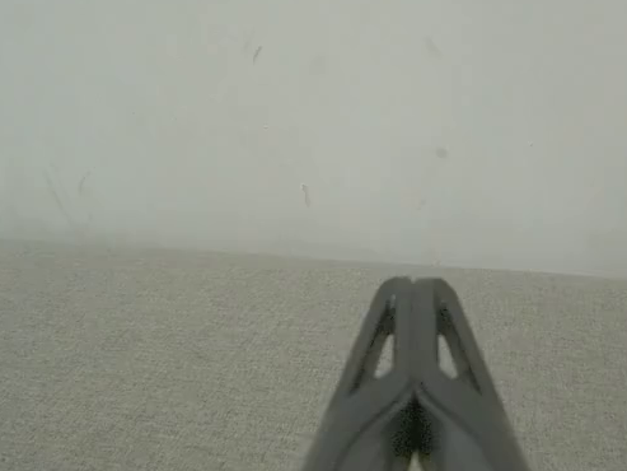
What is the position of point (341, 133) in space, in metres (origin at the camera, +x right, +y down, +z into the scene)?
(0.026, -0.093, 0.571)

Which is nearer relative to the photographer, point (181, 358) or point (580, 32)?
point (181, 358)

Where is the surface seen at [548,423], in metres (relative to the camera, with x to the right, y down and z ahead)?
(0.107, 0.086, 0.275)

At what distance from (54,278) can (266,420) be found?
0.208 m

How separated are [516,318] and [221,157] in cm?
35.8

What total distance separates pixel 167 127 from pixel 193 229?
11.0 centimetres

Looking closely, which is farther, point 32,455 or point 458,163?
point 458,163

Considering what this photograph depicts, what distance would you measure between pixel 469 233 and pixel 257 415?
0.343m

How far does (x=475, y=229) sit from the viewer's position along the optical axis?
580mm

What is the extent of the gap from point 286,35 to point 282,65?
2.8 centimetres

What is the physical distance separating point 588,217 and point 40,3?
0.527 metres

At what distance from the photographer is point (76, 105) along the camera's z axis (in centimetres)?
63.6

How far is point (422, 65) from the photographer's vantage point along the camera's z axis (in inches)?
20.38

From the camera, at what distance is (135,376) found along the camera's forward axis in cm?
33.6

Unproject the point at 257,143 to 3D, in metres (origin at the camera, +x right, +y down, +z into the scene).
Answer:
(-0.051, -0.087, 0.602)

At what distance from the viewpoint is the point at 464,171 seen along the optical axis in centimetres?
55.4

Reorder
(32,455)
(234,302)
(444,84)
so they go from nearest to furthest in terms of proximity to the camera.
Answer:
(32,455), (234,302), (444,84)

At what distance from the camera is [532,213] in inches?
21.84

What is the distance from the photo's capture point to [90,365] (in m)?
0.348

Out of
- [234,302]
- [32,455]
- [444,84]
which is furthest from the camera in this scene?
[444,84]

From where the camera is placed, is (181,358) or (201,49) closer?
(181,358)

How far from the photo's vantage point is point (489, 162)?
0.543 metres

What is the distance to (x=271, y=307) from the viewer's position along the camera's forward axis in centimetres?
38.2
